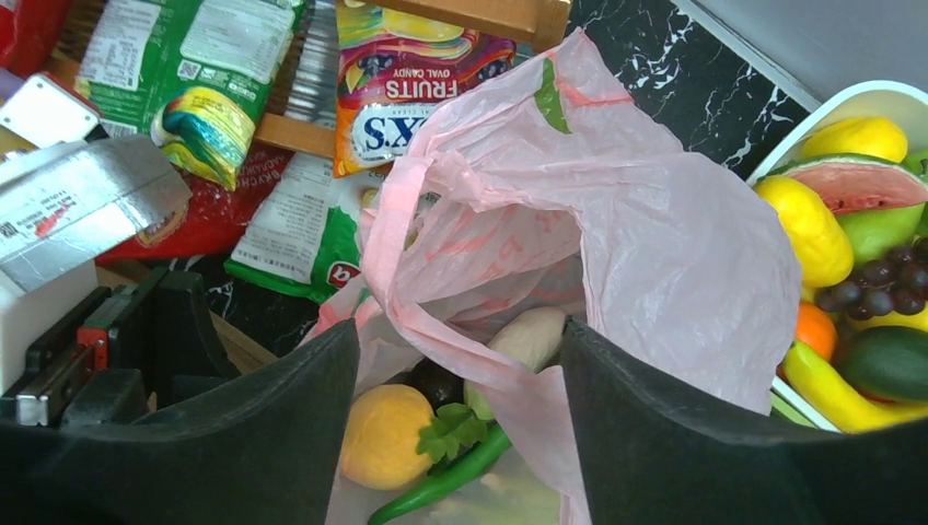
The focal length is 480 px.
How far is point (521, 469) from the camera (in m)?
0.369
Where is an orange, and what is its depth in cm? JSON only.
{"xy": [816, 333], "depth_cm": 39.0}
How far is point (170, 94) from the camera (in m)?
0.302
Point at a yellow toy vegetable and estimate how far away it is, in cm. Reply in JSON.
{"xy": [820, 241], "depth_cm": 36.1}
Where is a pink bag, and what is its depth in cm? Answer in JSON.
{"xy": [591, 221], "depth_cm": 18.1}
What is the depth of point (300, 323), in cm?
47.7
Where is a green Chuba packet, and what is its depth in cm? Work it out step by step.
Position in the image: (185, 55)
Edge pixels: (96, 27), (268, 95)
Size in the image = √((268 - 96)² + (95 - 27)²) = 185 px
Real size ≈ 12.1 cm
Distance = focal length · real size / size in the image = 480 · 12.1 / 185 = 31.4 cm
